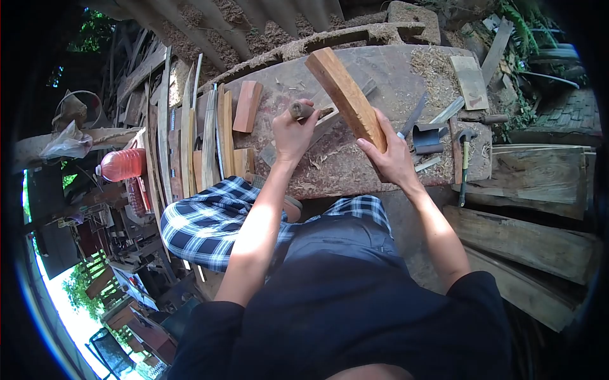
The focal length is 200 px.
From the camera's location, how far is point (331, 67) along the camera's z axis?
11.45 inches

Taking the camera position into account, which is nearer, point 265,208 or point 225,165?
point 265,208

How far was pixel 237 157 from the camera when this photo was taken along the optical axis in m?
0.63

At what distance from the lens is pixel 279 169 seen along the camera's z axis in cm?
34.3

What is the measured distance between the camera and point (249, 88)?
554mm

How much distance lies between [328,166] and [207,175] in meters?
0.44

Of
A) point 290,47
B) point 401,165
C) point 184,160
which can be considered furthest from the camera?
point 184,160

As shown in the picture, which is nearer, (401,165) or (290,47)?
(401,165)

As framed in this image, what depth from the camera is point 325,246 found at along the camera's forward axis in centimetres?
32.9

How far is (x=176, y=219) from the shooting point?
0.955 ft

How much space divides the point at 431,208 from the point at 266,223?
0.957 ft

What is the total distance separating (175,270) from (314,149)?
2015mm

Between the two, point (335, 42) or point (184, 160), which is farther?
point (184, 160)

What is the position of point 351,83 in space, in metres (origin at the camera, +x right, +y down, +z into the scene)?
(0.075, -0.196, 0.309)

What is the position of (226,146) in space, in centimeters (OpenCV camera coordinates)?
(-29.3, -16.1, 63.0)

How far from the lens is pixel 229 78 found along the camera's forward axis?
0.68 meters

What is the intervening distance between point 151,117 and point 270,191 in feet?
3.04

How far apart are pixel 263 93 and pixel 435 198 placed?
119.6cm

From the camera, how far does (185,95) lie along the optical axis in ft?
2.04

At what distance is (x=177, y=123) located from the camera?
69.2 cm

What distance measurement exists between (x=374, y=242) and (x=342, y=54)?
1.825 feet

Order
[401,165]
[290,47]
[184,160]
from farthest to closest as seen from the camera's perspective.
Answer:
[184,160]
[290,47]
[401,165]

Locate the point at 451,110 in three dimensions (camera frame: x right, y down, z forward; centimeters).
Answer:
(44.6, -25.7, 45.4)
